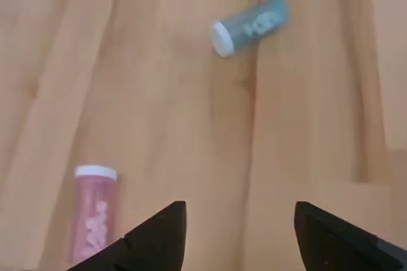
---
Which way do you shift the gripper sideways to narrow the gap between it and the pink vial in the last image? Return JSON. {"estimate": "left"}
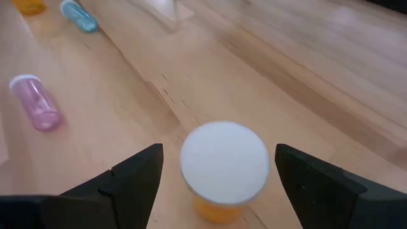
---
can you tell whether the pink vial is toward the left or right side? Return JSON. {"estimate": "left"}
